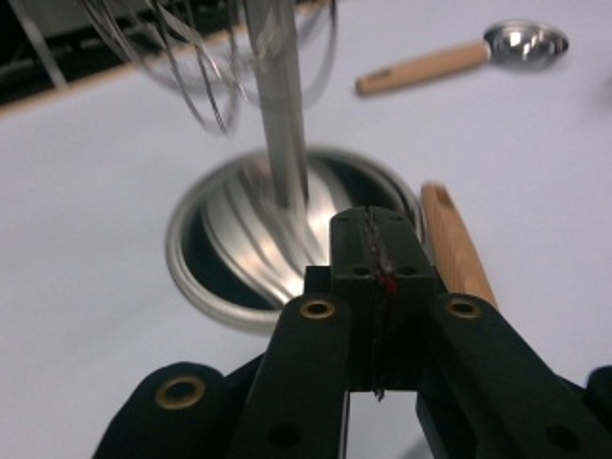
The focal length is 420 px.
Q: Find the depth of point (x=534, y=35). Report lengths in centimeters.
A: Depth: 37.5 centimeters.
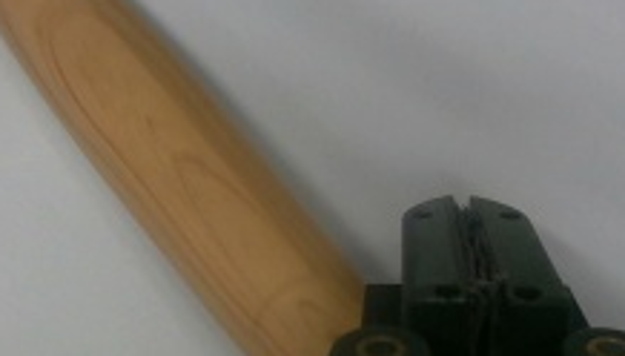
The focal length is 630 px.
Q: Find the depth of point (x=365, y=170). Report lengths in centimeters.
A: Depth: 12.3 centimeters.
